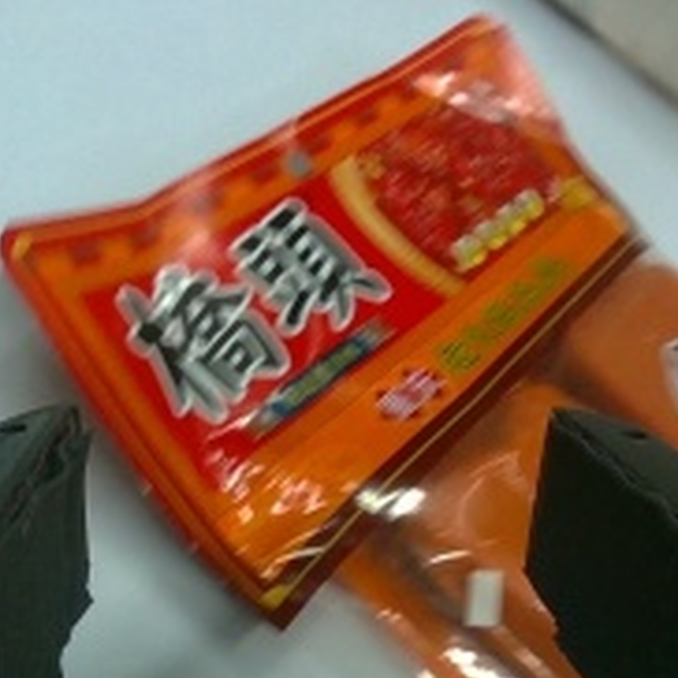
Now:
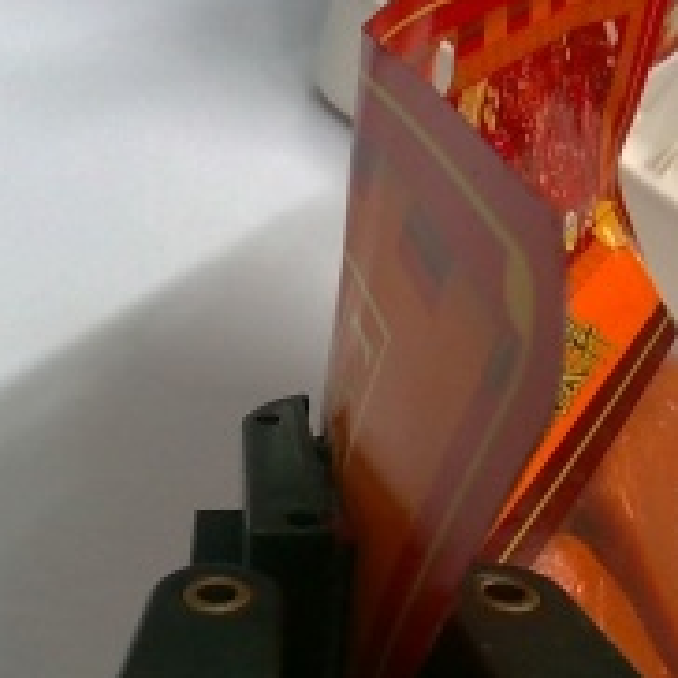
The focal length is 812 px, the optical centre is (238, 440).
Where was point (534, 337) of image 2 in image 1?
on the gripper
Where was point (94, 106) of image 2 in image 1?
out of view
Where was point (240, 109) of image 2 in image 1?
out of view
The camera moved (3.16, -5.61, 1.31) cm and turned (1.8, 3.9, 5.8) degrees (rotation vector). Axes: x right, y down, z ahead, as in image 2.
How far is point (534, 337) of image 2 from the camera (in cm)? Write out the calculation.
Match in image 1: it moves with the camera, so can't triangulate
Estimated depth ≈ 5.5 cm
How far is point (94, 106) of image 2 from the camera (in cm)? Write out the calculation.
Match in image 1: out of view, so can't triangulate
Estimated depth ≈ 28.4 cm
